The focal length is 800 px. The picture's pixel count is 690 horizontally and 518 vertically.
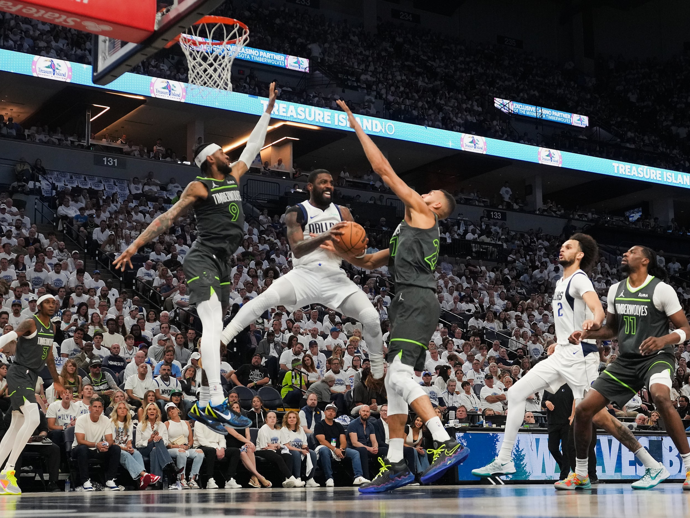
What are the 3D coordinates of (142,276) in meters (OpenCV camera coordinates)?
(-4.87, 0.42, 19.21)

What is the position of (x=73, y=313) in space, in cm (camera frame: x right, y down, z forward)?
(-542, 108, 1593)

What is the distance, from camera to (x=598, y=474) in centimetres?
1421

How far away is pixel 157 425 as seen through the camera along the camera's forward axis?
12.1 meters

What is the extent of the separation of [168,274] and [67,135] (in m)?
11.4

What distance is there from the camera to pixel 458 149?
32463mm

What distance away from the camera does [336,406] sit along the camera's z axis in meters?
14.2

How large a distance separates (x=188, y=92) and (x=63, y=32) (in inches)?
173

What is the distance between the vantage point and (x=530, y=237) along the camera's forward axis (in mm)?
33783

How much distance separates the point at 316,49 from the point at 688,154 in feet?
65.3

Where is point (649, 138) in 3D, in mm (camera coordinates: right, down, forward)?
(15047, -5929, 39776)

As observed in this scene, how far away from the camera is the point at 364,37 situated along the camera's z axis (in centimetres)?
3623

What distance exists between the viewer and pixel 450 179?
124 ft

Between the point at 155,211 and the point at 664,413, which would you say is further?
the point at 155,211

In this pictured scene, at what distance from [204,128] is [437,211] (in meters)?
25.3

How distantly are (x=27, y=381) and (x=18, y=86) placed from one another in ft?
64.4

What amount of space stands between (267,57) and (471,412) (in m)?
20.1

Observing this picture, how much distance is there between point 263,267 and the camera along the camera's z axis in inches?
834

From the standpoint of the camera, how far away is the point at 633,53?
45.9 meters

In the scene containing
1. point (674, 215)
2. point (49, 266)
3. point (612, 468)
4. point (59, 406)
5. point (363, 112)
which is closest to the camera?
point (59, 406)

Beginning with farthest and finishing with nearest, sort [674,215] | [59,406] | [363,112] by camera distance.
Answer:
[674,215], [363,112], [59,406]

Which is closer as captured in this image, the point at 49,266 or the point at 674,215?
the point at 49,266
